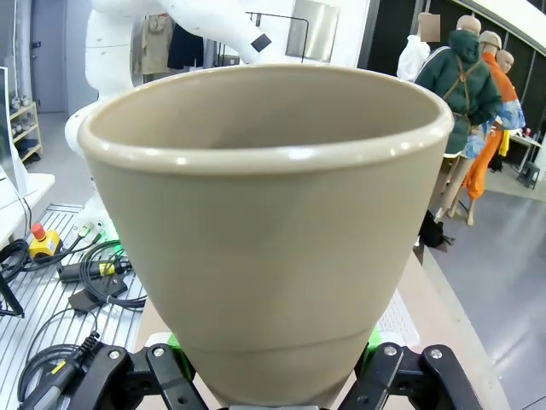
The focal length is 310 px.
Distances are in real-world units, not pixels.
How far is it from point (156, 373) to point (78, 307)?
2.214ft

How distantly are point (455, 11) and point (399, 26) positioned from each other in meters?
0.962

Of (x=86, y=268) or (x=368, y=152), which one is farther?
(x=86, y=268)

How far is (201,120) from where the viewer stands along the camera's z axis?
10.4 cm

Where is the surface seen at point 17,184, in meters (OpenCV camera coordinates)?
(-0.673, -0.085, 0.612)

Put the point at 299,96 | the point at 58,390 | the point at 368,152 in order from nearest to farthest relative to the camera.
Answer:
the point at 368,152 → the point at 299,96 → the point at 58,390

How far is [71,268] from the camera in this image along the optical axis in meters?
0.648

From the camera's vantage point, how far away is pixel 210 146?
0.358 ft

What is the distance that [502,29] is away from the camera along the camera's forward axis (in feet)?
10.327

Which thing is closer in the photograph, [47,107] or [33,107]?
[33,107]

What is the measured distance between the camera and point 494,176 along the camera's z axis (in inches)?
147.93

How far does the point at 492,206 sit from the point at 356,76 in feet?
12.584

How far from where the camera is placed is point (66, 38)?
9.566 ft

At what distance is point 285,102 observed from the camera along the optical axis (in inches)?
4.21

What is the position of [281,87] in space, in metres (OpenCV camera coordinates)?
(0.003, -0.046, 0.105)

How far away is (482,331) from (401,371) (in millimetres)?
2023

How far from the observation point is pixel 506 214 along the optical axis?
286.8cm

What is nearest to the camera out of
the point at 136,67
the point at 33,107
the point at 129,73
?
the point at 129,73

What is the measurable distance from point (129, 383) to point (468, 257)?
2.614 meters

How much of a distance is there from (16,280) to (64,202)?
177.7 cm

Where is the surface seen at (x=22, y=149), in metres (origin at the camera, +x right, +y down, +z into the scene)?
(-2.601, -0.688, 2.404)

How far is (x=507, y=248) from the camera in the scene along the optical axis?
2313mm

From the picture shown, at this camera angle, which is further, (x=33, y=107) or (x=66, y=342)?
(x=33, y=107)
